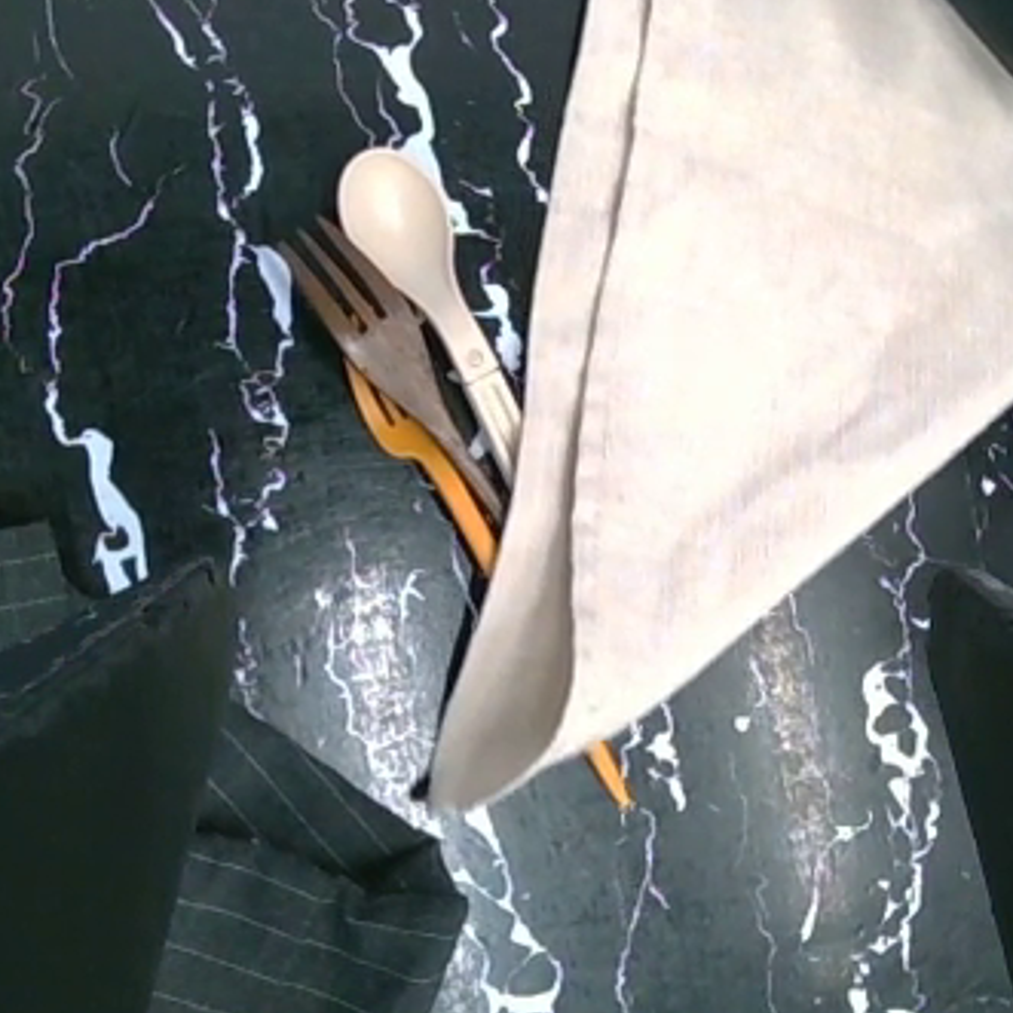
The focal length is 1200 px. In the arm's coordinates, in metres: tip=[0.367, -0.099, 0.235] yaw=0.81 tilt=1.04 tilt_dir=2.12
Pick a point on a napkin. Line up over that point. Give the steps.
Napkin: pixel (827, 240)
Where the gripper would land: (293, 582)
Error right in the image ≈ 0.184 m
Error up in the image ≈ 0.126 m
Image right, in the arm's axes = (cos(yaw), sin(yaw)) = (cos(0.81), sin(0.81)) = (0.689, 0.724)
Image up, in the arm's axes = (-sin(yaw), cos(yaw)) = (-0.724, 0.689)
Move = error right · image right + error up · image up = 0.184 · (0.689, 0.724) + 0.126 · (-0.724, 0.689) = (0.036, 0.220) m
New position = tip + move = (0.367, -0.099) + (0.036, 0.220) = (0.403, 0.121) m
Length of the move = √(0.036² + 0.220²) = 0.223 m
Lined up before moving (within 0.02 m)? 0.223 ≥ 0.02, so no
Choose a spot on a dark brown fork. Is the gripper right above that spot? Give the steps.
Dark brown fork: pixel (365, 313)
Where the gripper would land: (293, 582)
Error right in the image ≈ 0.015 m
Error up in the image ≈ 0.079 m
Image right, in the arm's axes = (cos(yaw), sin(yaw)) = (cos(0.81), sin(0.81)) = (0.689, 0.724)
Image up, in the arm's axes = (-sin(yaw), cos(yaw)) = (-0.724, 0.689)
Move = error right · image right + error up · image up = 0.015 · (0.689, 0.724) + 0.079 · (-0.724, 0.689) = (-0.047, 0.065) m
New position = tip + move = (0.367, -0.099) + (-0.047, 0.065) = (0.320, -0.034) m
Length of the move = √((-0.047)² + 0.065²) = 0.080 m
Lined up (within 0.02 m)? 0.080 ≥ 0.02, so no
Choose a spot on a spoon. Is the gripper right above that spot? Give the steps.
Spoon: pixel (393, 206)
Where the gripper would land: (293, 582)
Error right in the image ≈ 0.022 m
Error up in the image ≈ 0.113 m
Image right, in the arm's axes = (cos(yaw), sin(yaw)) = (cos(0.81), sin(0.81)) = (0.689, 0.724)
Image up, in the arm's axes = (-sin(yaw), cos(yaw)) = (-0.724, 0.689)
Move = error right · image right + error up · image up = 0.022 · (0.689, 0.724) + 0.113 · (-0.724, 0.689) = (-0.067, 0.094) m
New position = tip + move = (0.367, -0.099) + (-0.067, 0.094) = (0.300, -0.005) m
Length of the move = √((-0.067)² + 0.094²) = 0.115 m
Lined up (within 0.02 m)? 0.115 ≥ 0.02, so no
